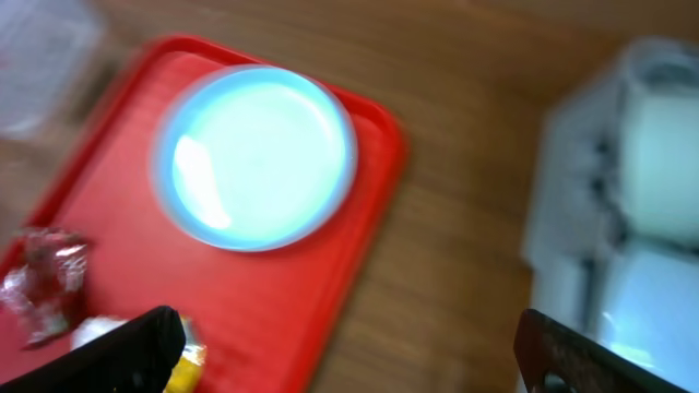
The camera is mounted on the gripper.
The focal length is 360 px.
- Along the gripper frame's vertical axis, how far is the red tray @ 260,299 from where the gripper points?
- 15 cm down
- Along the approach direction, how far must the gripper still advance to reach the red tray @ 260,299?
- About 18 cm
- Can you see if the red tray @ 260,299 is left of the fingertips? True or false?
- True
